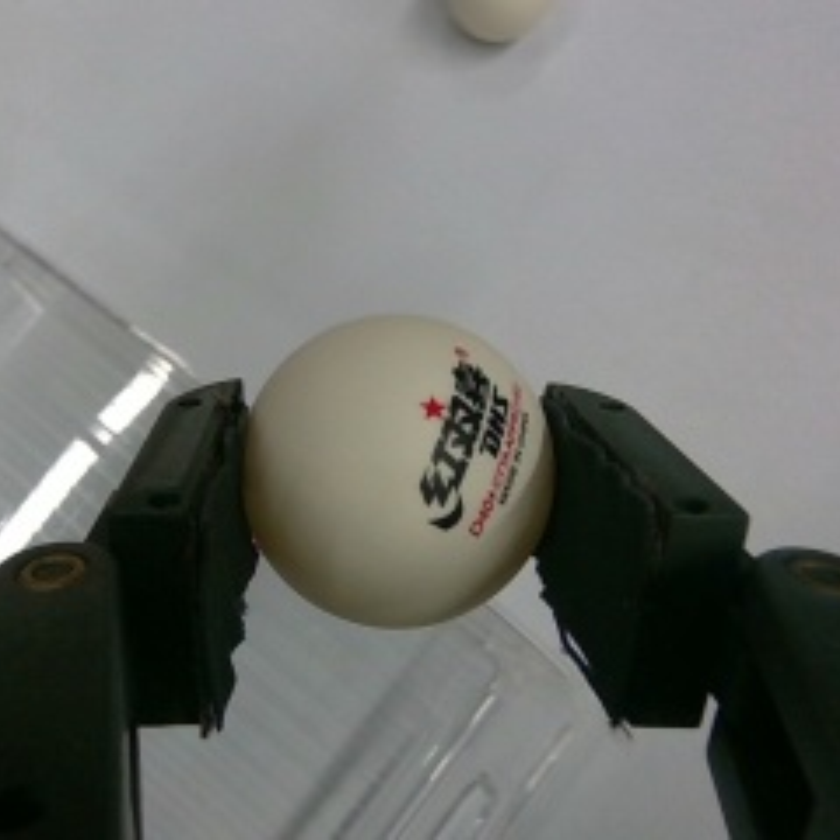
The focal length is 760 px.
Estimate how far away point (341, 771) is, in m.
0.257
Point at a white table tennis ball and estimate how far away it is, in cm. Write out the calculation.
Pixel: (397, 446)
Opposite edges: (399, 316), (399, 624)
Size in the image = 624 - 316 = 308 px
Real size ≈ 3.7 cm
Depth = focal length × real size / size in the image = 760 × 3.7 / 308 = 9.1 cm
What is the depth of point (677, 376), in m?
0.273
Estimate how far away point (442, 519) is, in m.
0.085
